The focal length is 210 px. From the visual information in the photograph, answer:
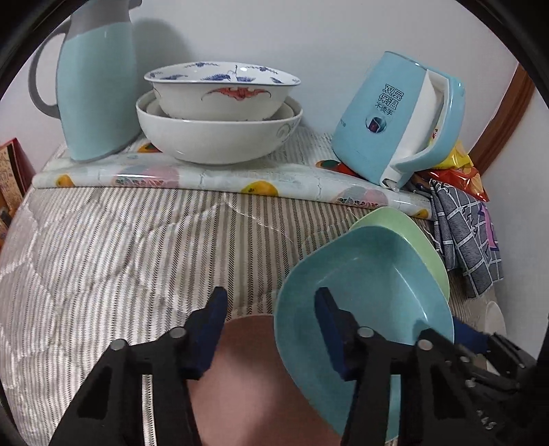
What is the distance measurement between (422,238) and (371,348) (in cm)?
21.5

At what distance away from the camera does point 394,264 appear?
0.150m

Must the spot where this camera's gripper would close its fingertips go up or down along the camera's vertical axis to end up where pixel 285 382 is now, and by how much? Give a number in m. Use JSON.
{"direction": "down", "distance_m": 0.061}

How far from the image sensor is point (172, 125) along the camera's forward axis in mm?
141

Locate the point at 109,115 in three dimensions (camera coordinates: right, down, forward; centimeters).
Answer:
(-19.7, -15.1, 16.7)

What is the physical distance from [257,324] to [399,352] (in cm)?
8.7

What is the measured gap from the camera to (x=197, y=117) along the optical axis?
0.159m

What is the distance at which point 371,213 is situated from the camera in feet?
0.670

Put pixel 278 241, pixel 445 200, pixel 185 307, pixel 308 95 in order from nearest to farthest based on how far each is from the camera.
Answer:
pixel 185 307, pixel 278 241, pixel 445 200, pixel 308 95

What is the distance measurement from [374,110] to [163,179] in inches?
10.45

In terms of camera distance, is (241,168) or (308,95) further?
(308,95)

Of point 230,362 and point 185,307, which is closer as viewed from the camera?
point 230,362

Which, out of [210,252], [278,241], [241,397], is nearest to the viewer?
[241,397]

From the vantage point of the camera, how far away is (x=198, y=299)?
0.151 m

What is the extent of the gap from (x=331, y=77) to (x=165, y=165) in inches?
11.71

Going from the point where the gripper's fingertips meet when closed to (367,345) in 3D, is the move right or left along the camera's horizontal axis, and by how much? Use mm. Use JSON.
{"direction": "right", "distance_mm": 37}

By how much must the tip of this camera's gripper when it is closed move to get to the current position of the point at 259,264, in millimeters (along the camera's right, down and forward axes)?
(-9, -12, 49)

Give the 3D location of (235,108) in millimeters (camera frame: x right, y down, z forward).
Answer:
(-31, -113, 157)

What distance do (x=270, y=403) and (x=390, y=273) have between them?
0.134 m

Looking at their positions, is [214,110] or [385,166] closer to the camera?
[214,110]

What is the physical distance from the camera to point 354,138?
252mm

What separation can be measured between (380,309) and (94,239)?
0.843ft

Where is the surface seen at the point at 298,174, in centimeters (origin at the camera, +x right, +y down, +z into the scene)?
(3.0, -6.9, 22.0)

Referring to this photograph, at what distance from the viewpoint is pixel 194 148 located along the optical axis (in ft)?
0.546

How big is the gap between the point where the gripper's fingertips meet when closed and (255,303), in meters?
0.036

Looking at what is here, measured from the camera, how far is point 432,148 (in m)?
0.162

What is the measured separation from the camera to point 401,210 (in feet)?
0.813
